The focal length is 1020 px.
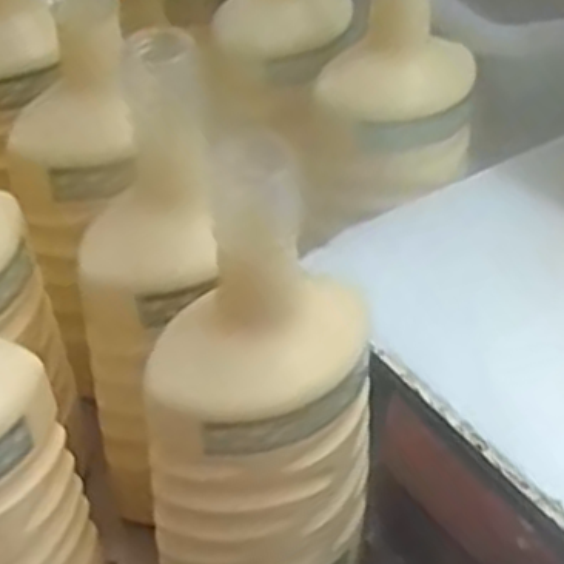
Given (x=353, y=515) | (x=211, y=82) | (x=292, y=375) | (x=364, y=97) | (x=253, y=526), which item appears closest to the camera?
(x=292, y=375)

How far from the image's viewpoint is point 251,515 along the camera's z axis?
412 mm

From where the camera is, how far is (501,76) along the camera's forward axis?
0.565 meters

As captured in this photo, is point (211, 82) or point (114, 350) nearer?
point (114, 350)

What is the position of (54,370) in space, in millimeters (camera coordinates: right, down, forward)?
(-108, 43, 494)

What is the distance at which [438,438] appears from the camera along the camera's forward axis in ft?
1.444

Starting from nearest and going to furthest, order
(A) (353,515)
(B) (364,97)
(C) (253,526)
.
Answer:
1. (C) (253,526)
2. (A) (353,515)
3. (B) (364,97)

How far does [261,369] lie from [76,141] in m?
0.181

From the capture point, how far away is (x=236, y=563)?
1.422ft

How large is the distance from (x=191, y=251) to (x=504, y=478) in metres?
0.157

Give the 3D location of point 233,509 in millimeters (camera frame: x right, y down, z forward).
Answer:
(-20, 92, 409)

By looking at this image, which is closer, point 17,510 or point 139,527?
point 17,510

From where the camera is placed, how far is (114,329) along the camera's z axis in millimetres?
437

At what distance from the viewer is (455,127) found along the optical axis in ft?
1.767

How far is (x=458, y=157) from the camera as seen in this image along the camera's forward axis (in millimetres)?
551

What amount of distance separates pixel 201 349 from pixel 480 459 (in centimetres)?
12.9

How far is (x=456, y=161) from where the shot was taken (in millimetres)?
552

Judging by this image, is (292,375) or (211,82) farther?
(211,82)

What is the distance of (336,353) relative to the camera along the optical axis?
381 millimetres

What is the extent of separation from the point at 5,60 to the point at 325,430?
0.283m

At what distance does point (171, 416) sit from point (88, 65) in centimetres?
18.8

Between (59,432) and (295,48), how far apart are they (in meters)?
0.262

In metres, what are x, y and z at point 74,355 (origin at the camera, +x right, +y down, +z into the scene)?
(-0.110, 0.039, 0.551)
